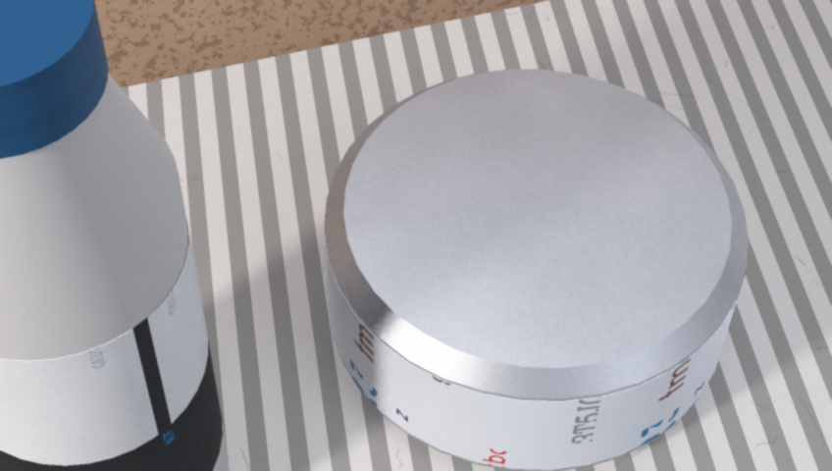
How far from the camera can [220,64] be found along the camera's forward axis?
14.27 inches

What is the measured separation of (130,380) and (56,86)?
5.9 cm

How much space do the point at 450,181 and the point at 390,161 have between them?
13 millimetres

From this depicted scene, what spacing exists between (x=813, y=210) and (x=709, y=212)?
0.06 metres

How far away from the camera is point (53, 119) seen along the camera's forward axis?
0.637ft

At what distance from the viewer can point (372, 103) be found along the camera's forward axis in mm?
356

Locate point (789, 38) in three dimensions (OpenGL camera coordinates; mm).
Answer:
(95, 50, -372)

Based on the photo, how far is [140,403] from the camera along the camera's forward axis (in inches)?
9.38

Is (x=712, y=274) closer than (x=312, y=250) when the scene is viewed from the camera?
Yes

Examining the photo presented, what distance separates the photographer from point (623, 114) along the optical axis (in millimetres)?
307

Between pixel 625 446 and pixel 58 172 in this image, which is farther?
pixel 625 446

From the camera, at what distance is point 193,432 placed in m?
0.26

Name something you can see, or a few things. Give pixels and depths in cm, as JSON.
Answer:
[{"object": "can", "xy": [532, 268], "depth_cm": 28.1}]

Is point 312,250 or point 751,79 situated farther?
point 751,79

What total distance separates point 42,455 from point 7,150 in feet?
0.22

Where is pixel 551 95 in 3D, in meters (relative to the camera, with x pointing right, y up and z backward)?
(0.029, 0.030, -0.310)

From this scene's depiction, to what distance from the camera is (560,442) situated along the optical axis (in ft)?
0.92

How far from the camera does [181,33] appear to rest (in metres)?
0.35
